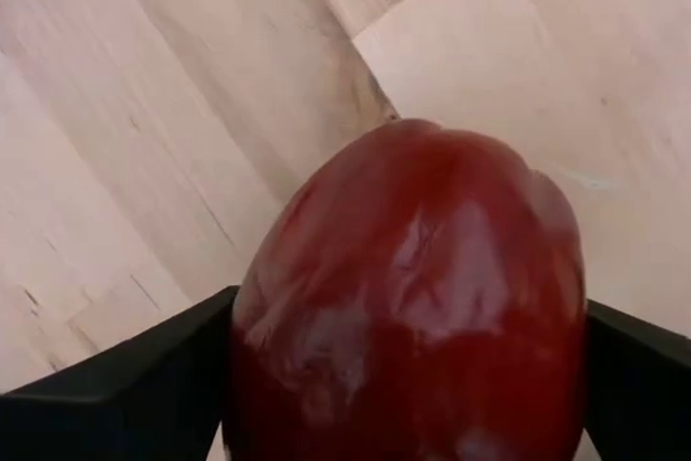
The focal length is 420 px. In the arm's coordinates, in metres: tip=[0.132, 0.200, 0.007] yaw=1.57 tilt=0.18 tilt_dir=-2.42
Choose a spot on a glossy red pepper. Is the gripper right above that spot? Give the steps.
Glossy red pepper: pixel (415, 292)
Spot straight below the gripper: (399, 301)
Error right in the image ~ 0.003 m
Error up in the image ~ 0.018 m
Image right, in the arm's axes = (cos(yaw), sin(yaw)) = (cos(1.57), sin(1.57)) = (0.001, 1.000)
Image up, in the arm's axes = (-sin(yaw), cos(yaw)) = (-1.000, 0.001)
Move = error right * image right + error up * image up = 0.003 * (0.001, 1.000) + 0.018 * (-1.000, 0.001) = (-0.018, 0.003) m
Target = tip + move = (0.132, 0.200) + (-0.018, 0.003) = (0.114, 0.203) m
Length of the move = sqrt((-0.018)**2 + 0.003**2) = 0.018 m
Lined up (within 0.02 m)? 0.018 < 0.02, so yes
